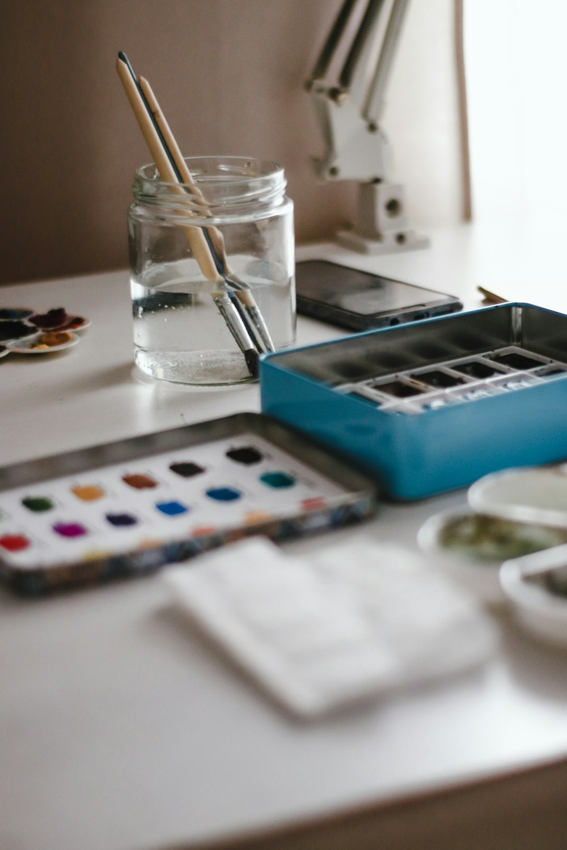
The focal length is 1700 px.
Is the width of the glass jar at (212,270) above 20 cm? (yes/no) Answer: No
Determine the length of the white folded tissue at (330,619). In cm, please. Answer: I'd guess 12 cm.
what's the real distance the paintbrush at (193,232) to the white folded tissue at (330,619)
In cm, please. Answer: Straight line: 28 cm.
